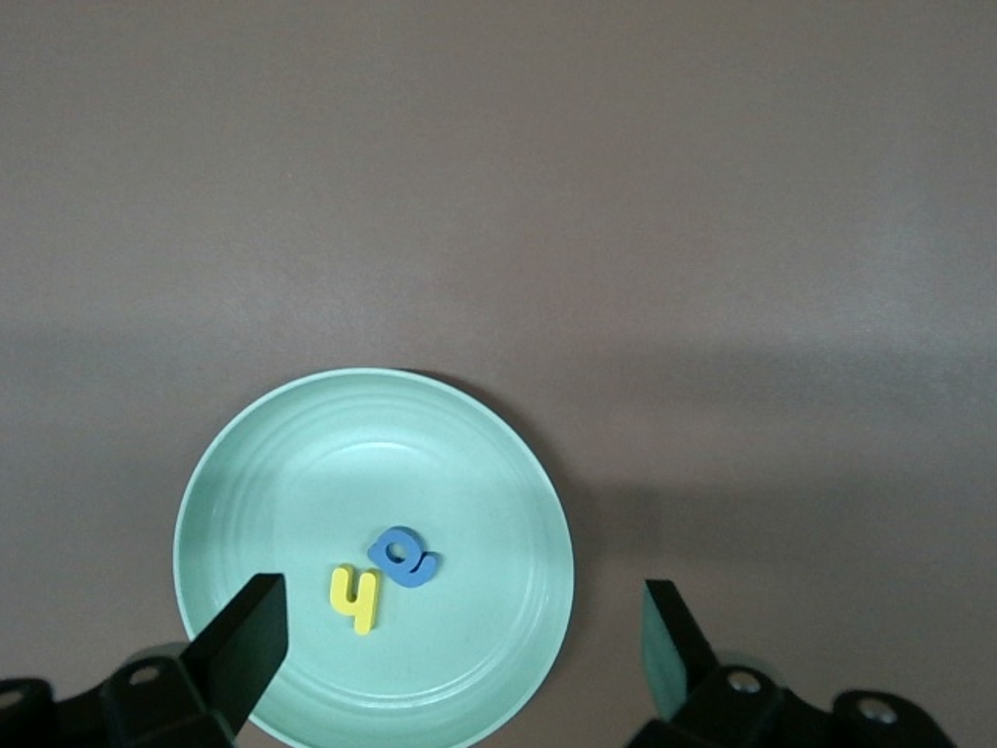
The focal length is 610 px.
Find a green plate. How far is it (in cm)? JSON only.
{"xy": [345, 455], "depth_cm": 31.4}
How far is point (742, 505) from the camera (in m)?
0.31
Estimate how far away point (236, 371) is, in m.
0.32
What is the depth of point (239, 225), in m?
0.32
